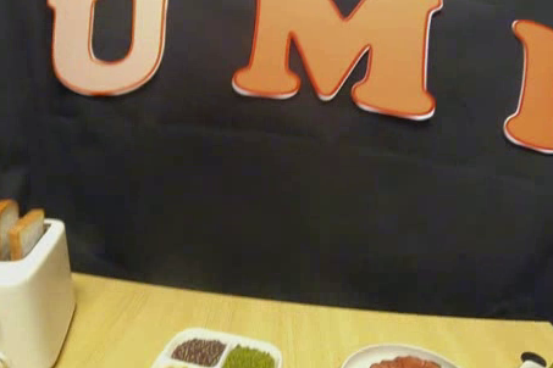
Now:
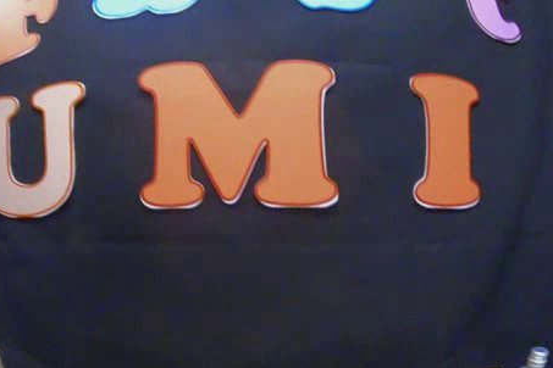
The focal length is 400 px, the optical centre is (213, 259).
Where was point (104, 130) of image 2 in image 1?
[198, 18]
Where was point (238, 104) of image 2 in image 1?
[344, 8]
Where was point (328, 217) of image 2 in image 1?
[421, 131]
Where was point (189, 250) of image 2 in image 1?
[277, 145]
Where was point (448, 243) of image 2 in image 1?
[530, 181]
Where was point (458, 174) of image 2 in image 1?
[547, 119]
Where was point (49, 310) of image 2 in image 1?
[116, 196]
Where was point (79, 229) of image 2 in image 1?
[160, 111]
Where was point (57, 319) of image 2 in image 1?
[123, 207]
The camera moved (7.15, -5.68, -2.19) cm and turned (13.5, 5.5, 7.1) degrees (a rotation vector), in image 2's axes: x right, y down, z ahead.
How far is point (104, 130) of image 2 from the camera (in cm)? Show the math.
Same point in image 1: (198, 18)
Lens distortion: too large to triangulate
Depth ≈ 71.0 cm
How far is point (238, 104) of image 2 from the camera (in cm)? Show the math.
Same point in image 1: (344, 8)
Lens distortion: too large to triangulate
Depth ≈ 67.5 cm
